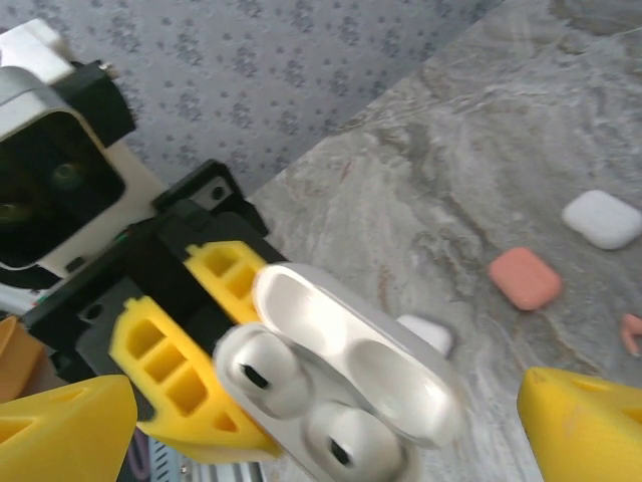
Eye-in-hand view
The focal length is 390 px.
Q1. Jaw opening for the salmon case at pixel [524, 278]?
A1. 5.9 cm

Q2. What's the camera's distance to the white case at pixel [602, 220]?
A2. 34.5 cm

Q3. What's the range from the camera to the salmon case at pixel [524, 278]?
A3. 35.0 cm

